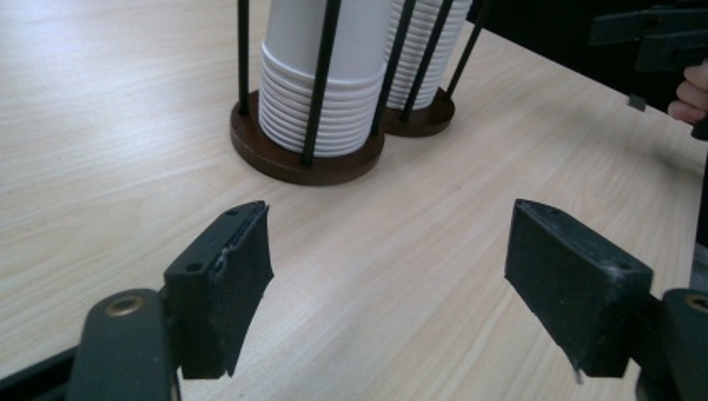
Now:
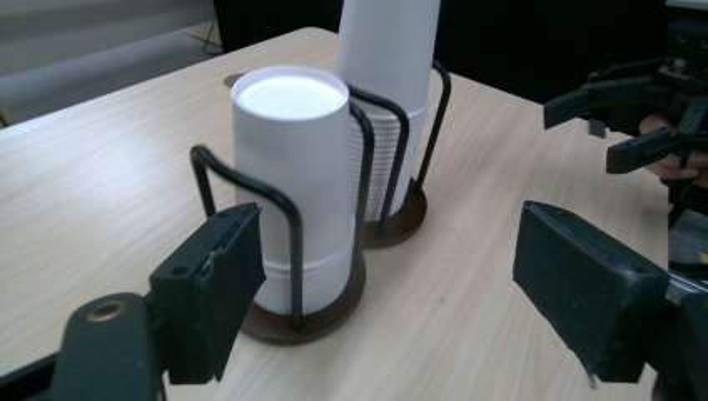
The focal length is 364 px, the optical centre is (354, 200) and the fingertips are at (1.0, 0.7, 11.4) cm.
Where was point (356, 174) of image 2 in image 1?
[392, 37]
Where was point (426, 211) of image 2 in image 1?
[453, 116]
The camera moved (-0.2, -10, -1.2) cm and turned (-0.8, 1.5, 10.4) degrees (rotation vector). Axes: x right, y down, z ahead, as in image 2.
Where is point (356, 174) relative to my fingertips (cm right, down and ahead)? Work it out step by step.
Same point in image 1: (392, 37)
Lens distortion: small
Without the rotation = (392, 37) rotated by (0.8, -1.5, -10.4) degrees = (352, 28)
Parallax in y = 28 - 174 = -146 px
Pixels from centre = 28 - 200 = -172 px
Depth = (focal length · move down - pixels from centre · move ahead) / parallax = (364 · (-10) - (-172) · (-1.2)) / (-146) = (-3640 - 206.4) / (-146) = -3846.4 / (-146) = 26.3 cm
Right of the camera = (x - centre x) · depth / focal length = (356 - 354) · 26.3 / 364 = 0.1 cm
Down from the camera = (y - centre y) · depth / focal length = (174 - 200) · 26.3 / 364 = -1.9 cm
From the fingertips = (right, down, depth) - fingertips = (0.1, -1.9, 26.3) - (1.0, 0.7, 11.4) = (-0.9, -2.6, 14.9) cm
Is that point where the fingertips would close? no
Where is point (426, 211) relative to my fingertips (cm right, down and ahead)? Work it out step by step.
Same point in image 1: (453, 116)
Lens distortion: small
Without the rotation = (453, 116) rotated by (0.8, -1.5, -10.4) degrees = (426, 96)
Parallax in y = 96 - 211 = -115 px
Pixels from centre = 96 - 200 = -104 px
Depth = (focal length · move down - pixels from centre · move ahead) / parallax = (364 · (-10) - (-104) · (-1.2)) / (-115) = (-3640 - 124.8) / (-115) = -3764.8 / (-115) = 32.7 cm
Right of the camera = (x - centre x) · depth / focal length = (426 - 354) · 32.7 / 364 = 6.5 cm
Down from the camera = (y - centre y) · depth / focal length = (211 - 200) · 32.7 / 364 = 1.0 cm
From the fingertips = (right, down, depth) - fingertips = (6.5, 1.0, 32.7) - (1.0, 0.7, 11.4) = (5.5, 0.3, 21.3) cm
Is that point where the fingertips would close? no
